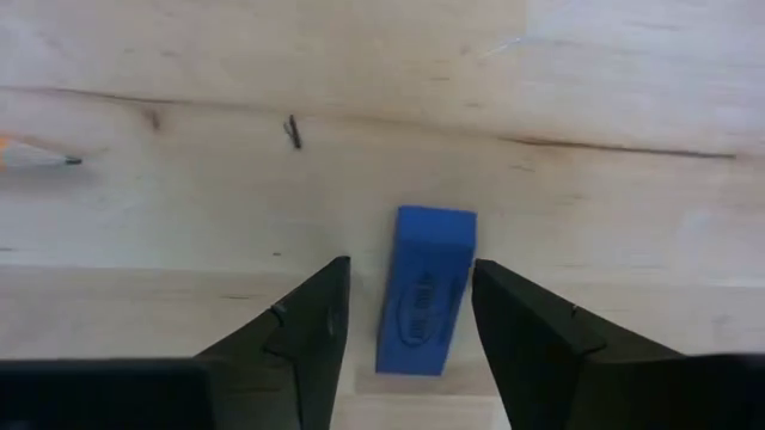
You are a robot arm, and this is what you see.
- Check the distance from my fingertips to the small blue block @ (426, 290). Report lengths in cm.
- 0.4 centimetres
